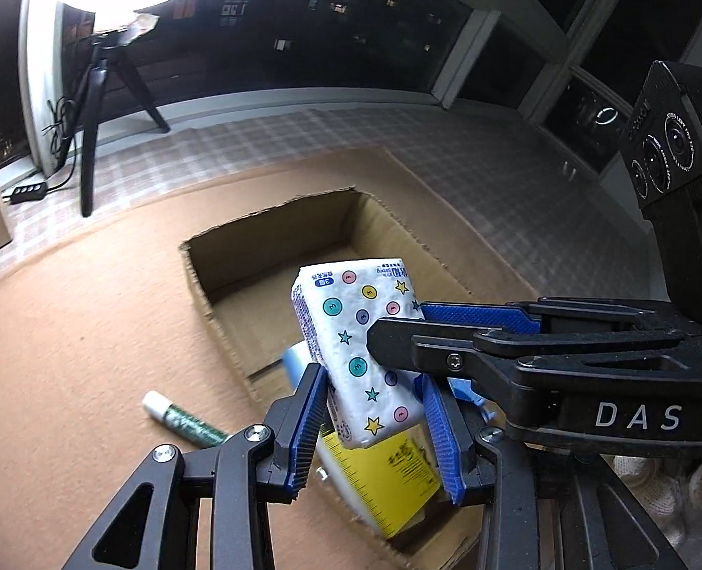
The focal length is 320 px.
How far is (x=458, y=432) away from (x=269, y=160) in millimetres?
394

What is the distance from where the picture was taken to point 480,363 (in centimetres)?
8.2

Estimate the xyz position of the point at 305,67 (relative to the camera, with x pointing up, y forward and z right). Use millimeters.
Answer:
(404, 494, -92)

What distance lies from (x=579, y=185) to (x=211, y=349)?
112.8 centimetres

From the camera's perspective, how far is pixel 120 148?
33.0 cm

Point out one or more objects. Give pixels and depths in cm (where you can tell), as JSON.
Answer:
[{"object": "tissue pack", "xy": [364, 349], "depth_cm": 12.2}, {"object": "green-labelled tube", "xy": [181, 419], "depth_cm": 17.3}, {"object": "tan mat", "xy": [62, 349]}]

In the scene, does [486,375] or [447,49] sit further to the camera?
[447,49]

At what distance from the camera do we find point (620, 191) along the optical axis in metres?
0.975

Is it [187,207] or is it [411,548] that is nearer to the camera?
[411,548]

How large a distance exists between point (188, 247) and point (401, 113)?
1.998 feet

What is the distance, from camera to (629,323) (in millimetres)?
89

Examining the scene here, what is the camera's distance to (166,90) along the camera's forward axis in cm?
36.4

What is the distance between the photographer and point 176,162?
1.118ft

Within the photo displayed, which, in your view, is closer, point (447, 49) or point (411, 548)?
point (411, 548)

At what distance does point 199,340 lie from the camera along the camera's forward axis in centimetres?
22.4

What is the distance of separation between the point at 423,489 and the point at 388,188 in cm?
35.6

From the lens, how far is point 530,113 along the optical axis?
1.107 m

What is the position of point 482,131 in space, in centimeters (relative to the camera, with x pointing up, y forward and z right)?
(42.3, 74.8, 35.0)
